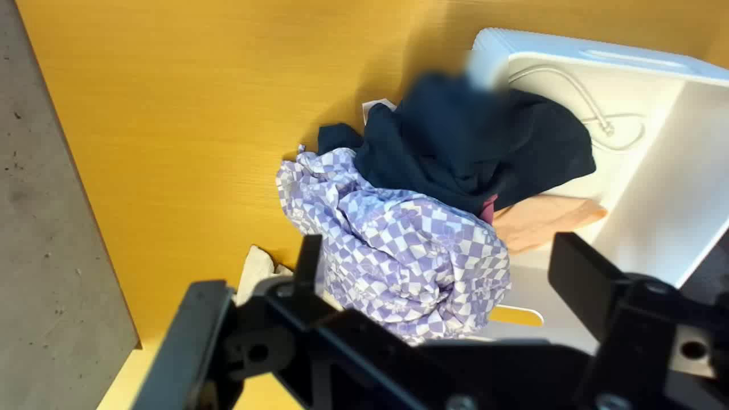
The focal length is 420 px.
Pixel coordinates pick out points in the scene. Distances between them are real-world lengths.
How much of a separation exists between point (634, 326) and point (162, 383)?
0.098 meters

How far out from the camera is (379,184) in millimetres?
488

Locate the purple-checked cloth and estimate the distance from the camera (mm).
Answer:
(398, 233), 446 mm

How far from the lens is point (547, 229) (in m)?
0.641

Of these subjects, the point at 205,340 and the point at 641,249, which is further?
the point at 641,249

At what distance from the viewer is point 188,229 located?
71.8cm

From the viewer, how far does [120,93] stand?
23.17 inches

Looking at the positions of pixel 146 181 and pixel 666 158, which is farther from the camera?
pixel 146 181

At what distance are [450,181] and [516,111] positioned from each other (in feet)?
0.448

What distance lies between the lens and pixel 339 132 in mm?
568

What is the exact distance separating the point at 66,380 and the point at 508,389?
0.838 m

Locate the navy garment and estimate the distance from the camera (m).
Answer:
[479,147], 0.424 m

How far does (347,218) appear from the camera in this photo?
50.3 centimetres

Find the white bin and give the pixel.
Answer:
(672,183)

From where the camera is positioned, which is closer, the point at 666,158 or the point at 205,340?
the point at 205,340

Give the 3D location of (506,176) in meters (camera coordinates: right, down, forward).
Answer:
(0.184, -0.037, 0.541)

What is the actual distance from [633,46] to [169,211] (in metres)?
0.709

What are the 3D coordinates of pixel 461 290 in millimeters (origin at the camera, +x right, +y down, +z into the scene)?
(107, 94, 461)

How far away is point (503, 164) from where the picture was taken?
569 millimetres

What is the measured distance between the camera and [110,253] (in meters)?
0.765
